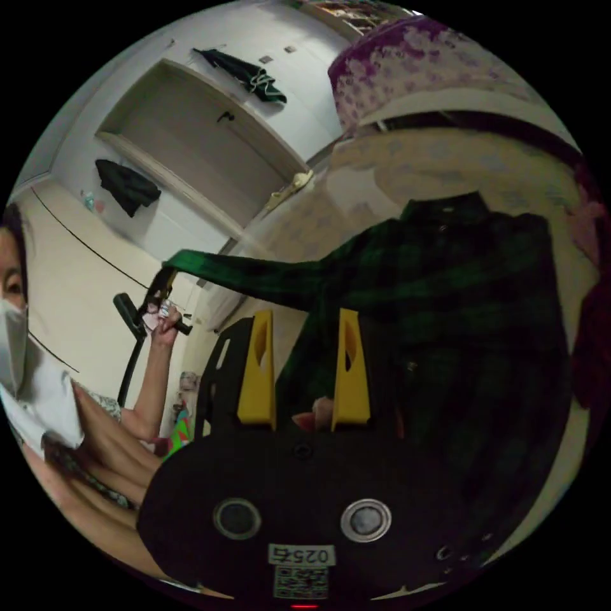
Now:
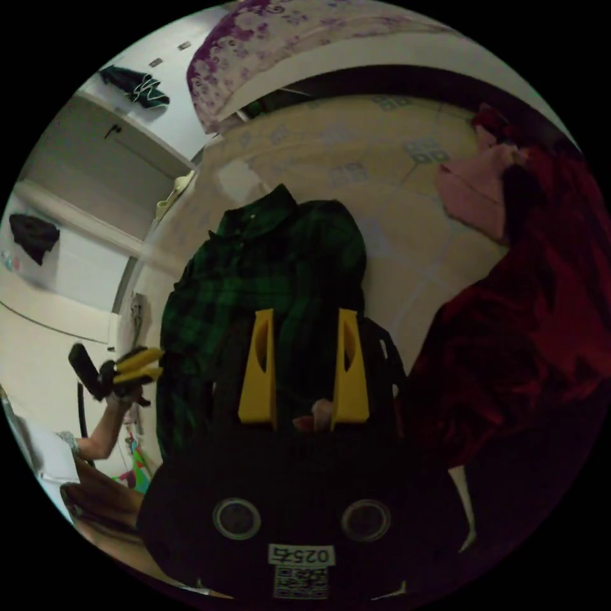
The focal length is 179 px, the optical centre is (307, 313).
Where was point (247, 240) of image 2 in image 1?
[451, 226]
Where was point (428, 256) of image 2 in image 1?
out of view
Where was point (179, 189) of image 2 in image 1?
[297, 184]
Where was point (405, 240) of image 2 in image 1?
[562, 255]
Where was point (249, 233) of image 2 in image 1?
[452, 221]
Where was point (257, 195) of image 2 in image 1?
[432, 195]
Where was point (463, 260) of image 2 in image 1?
out of view
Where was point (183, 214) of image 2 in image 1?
[314, 205]
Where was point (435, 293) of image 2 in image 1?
out of view
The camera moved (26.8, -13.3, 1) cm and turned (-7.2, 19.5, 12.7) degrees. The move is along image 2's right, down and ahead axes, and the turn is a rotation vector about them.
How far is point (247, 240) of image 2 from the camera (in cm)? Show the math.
Match in image 1: (451, 226)
Lens distortion: too large to triangulate
Depth by eye ≈ 32.5 cm
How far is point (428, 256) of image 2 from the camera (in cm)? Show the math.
Match in image 1: out of view, so can't triangulate
Depth by eye ≈ 19.7 cm
